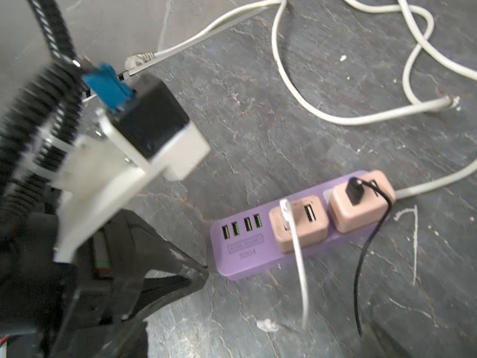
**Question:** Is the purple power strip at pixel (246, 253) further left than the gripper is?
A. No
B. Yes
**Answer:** B

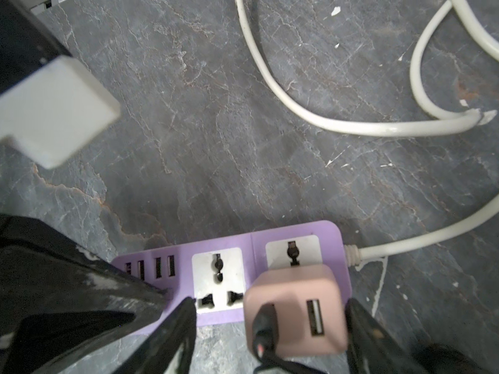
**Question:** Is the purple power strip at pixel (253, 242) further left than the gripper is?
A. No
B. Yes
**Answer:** B

